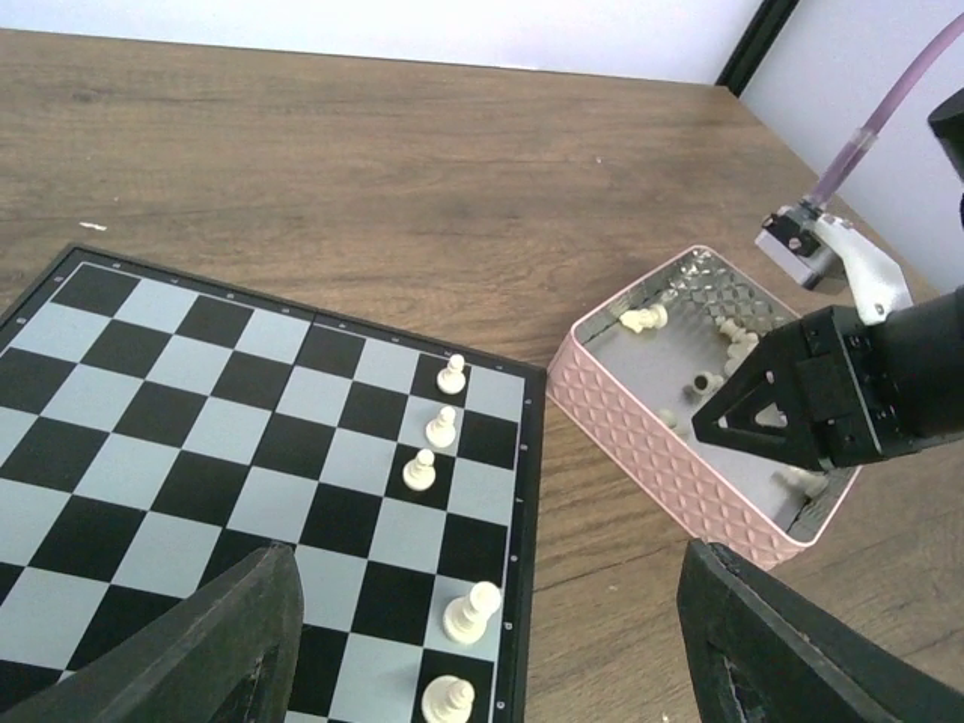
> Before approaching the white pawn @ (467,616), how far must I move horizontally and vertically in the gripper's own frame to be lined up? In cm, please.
It's 0.9 cm left and 11.8 cm down.
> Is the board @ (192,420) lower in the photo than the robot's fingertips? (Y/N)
N.
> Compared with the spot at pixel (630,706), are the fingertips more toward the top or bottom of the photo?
The fingertips are closer to the top edge than the spot at pixel (630,706).
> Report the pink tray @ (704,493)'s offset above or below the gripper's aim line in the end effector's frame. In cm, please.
The gripper should go 12.3 cm down.
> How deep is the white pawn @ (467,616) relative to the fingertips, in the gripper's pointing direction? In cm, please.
Close to 10.0 cm.
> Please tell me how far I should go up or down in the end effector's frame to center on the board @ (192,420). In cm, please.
It's 7.1 cm down.
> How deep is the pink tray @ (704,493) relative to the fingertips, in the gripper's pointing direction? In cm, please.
Close to 18.6 cm.
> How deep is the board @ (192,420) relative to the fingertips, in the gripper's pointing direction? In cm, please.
Close to 17.3 cm.
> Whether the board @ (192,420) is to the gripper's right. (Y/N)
N
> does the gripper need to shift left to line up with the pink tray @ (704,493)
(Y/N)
N
